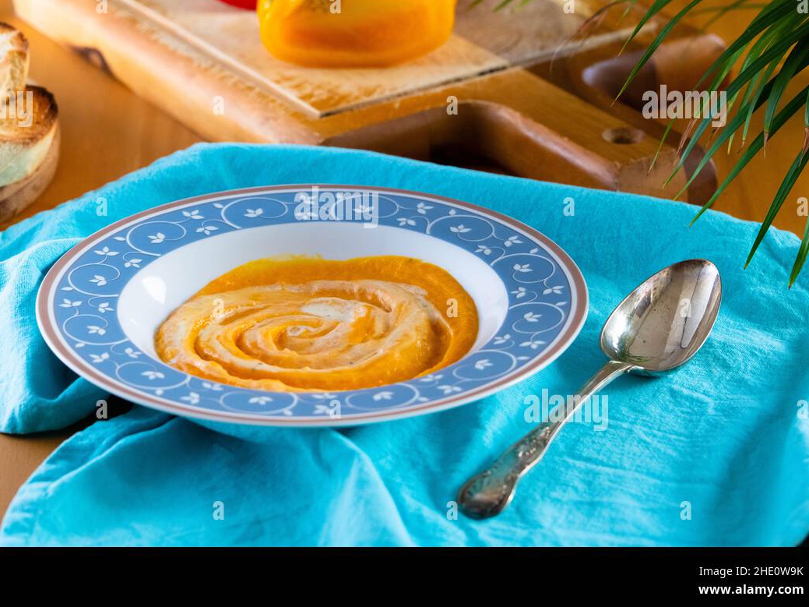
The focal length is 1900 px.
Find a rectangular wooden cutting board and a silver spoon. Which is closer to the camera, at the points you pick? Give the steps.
Rectangular wooden cutting board: at (377, 100), depth ≈ 97.6 cm
Silver spoon: at (629, 349), depth ≈ 76.8 cm
Comparison: 76.8 < 97.6
Closer: silver spoon
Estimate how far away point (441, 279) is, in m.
0.80
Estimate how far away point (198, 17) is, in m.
1.07
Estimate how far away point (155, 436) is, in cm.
73.1
